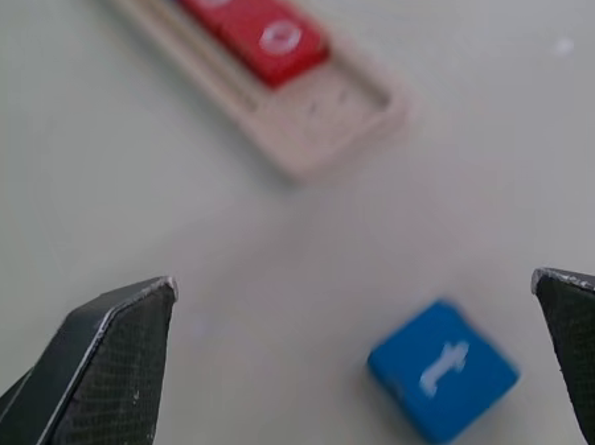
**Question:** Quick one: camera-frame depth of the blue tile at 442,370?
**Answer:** The blue tile at 442,370 sits about 0.130 metres away.

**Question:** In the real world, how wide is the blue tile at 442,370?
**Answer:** Probably around 0.027 metres.

